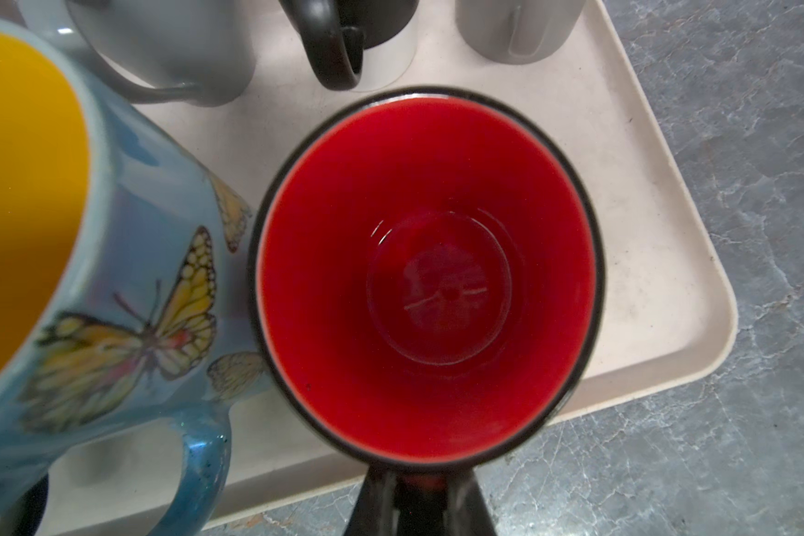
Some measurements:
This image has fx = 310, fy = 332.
Prompt: Depth reading at the blue butterfly mug located at (111, 307)?
Response: 2.2 in.

Prompt: Depth reading at the red mug located at (428, 287)?
Response: 5.4 in.

Prompt: Depth reading at the beige tray located at (663, 287)?
Response: 6.1 in.

Prompt: If the jaws kept going straight ahead, would they pass within 2 in of the red mug located at (428, 287)? True or false?
Response: True.

Prompt: For the next grasp on the blue butterfly mug located at (111, 307), shift left or shift right?
Response: Left.

Prompt: Which horizontal and vertical shift centers the end effector on the beige tray located at (663, 287)?
Response: Right by 4.8 in, then up by 0.5 in.

